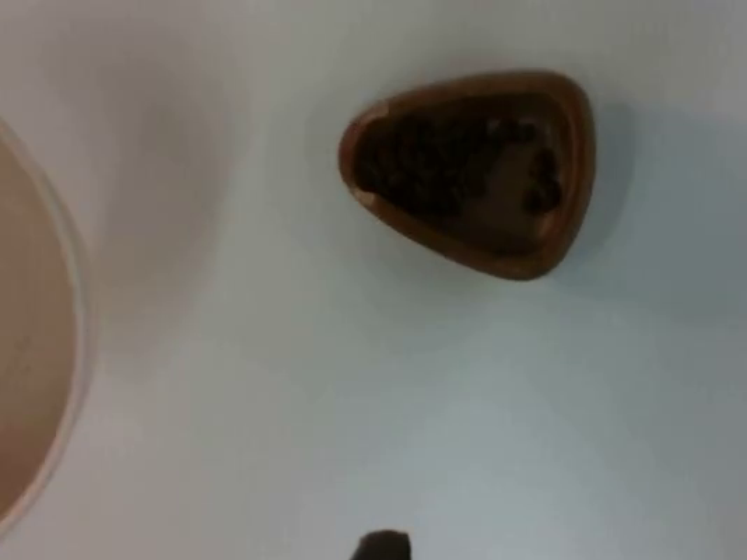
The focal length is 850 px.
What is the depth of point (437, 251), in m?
0.32
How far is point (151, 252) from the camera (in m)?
0.34
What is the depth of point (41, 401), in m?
0.35
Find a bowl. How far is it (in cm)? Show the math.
Location: (477, 164)
Edges: (342, 175), (593, 175)
Size in pixels = 593 - 342 = 251 px
Real size: about 9.1 cm
Depth = focal length * real size / size in pixels = 850 * 9.1 / 251 = 30.8 cm
